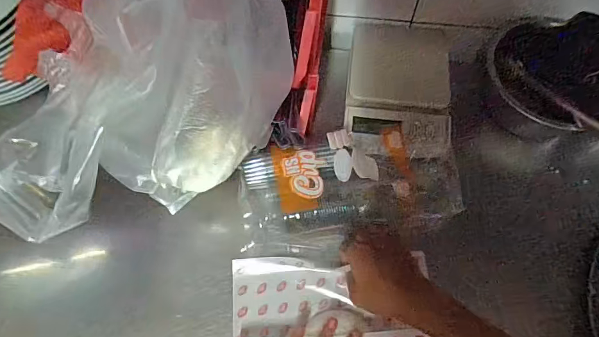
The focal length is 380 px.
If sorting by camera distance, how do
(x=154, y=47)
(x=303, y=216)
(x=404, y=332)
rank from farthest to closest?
1. (x=303, y=216)
2. (x=404, y=332)
3. (x=154, y=47)

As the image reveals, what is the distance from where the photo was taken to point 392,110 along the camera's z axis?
0.572 m

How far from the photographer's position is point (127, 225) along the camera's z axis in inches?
47.26

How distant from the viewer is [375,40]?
2.041ft

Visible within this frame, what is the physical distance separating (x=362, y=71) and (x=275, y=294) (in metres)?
0.375

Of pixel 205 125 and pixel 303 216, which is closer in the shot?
pixel 205 125

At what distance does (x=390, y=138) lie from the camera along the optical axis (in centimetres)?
53.7

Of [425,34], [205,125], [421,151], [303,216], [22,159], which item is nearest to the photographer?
[22,159]

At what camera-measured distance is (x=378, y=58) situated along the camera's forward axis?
2.040ft

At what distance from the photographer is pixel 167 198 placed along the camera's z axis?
467mm

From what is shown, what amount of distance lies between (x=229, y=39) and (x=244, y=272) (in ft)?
1.049

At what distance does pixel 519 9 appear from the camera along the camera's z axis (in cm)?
57.2

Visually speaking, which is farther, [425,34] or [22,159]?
[425,34]

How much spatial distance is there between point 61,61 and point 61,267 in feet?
3.050

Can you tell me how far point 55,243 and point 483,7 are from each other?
1.151 m

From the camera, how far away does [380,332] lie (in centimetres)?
43.0

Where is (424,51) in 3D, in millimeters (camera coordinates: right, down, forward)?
(204, -190, 611)

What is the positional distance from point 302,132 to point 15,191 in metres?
0.327

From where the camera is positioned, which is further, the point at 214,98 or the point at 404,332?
the point at 404,332

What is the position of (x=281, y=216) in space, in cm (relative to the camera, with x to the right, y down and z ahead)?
(-2.3, 6.1, 48.1)

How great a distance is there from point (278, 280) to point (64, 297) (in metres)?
0.863

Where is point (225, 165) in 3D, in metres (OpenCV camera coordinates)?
(-0.089, -0.003, 0.452)

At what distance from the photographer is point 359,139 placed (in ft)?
1.735
